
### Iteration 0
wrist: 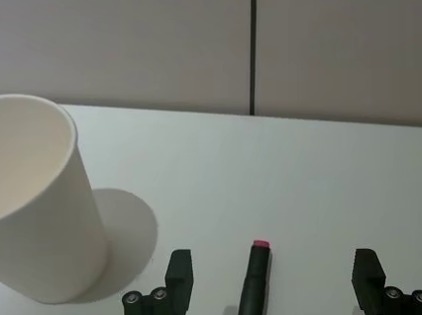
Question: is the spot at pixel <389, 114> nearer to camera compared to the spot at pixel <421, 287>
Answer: No

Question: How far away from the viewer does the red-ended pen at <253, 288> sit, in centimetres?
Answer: 24 cm


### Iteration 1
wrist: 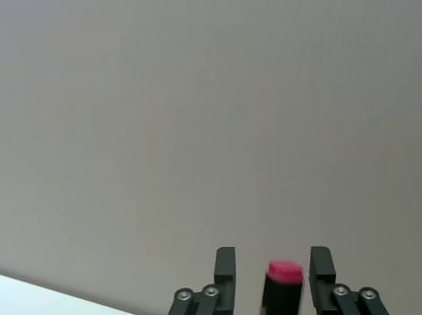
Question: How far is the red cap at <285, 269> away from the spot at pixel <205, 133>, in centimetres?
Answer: 16 cm


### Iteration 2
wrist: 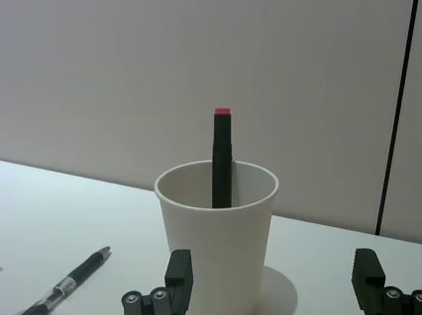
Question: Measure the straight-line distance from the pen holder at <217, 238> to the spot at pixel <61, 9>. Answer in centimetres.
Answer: 39 cm

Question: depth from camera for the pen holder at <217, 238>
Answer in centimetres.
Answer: 25 cm

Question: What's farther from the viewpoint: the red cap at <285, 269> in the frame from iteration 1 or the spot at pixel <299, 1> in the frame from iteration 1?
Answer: The spot at pixel <299, 1> in the frame from iteration 1

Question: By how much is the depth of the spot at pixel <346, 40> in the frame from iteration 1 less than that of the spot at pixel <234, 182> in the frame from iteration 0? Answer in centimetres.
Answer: 7 cm

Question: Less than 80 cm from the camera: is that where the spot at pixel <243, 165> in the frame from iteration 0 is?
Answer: Yes

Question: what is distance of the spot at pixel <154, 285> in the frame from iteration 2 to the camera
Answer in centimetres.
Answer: 35 cm

